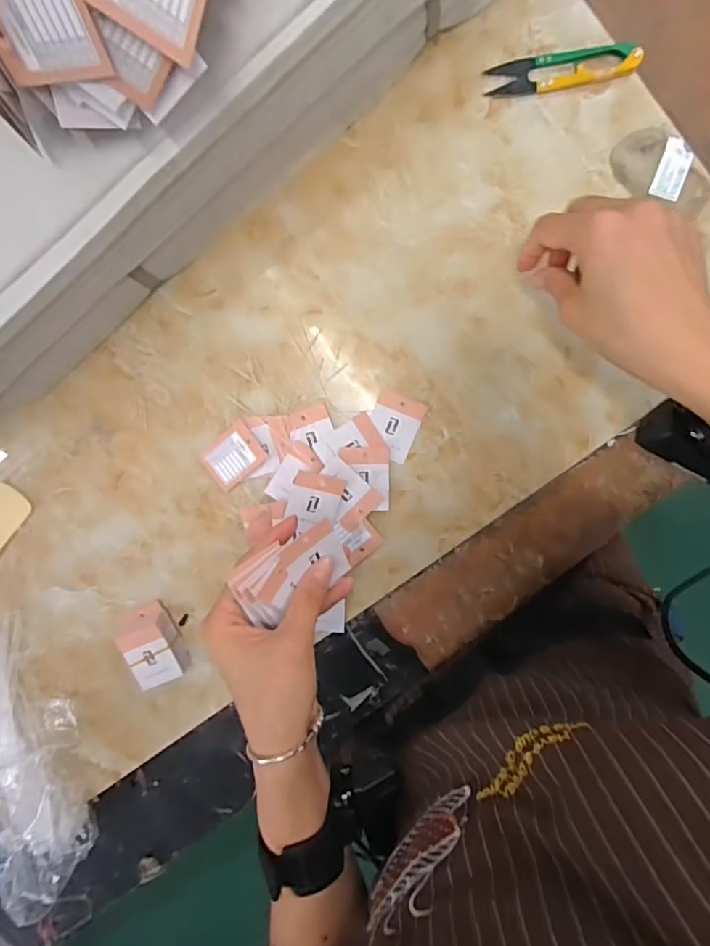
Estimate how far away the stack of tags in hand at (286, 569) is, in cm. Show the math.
Opposite edges: (240, 610), (341, 535)
Physical span: about 7.9 cm
Apparent span = sqrt((341 - 240)^2 + (610 - 535)^2) = 126 px
Focal length: about 530 px
Distance from the camera = focal length * physical span / apparent span = 530 * 7.9 / 126 = 33.2 cm
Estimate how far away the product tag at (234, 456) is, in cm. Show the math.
Opposite edges: (211, 475), (256, 437)
Physical span: about 4.7 cm
Apparent span = sqrt((256 - 211)^2 + (475 - 437)^2) = 59 px
Distance from the camera = focal length * physical span / apparent span = 530 * 4.7 / 59 = 42.2 cm
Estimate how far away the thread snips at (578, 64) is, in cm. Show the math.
Opposite edges: (485, 76), (643, 51)
Physical span: about 11.2 cm
Apparent span = sqrt((643 - 485)^2 + (76 - 51)^2) = 160 px
Distance from the camera = focal length * physical span / apparent span = 530 * 11.2 / 160 = 37.1 cm
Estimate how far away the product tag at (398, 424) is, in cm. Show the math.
Opposite edges: (416, 401), (390, 461)
Physical span: about 5.1 cm
Apparent span = sqrt((416 - 390)^2 + (461 - 401)^2) = 65 px
Distance from the camera = focal length * physical span / apparent span = 530 * 5.1 / 65 = 41.6 cm
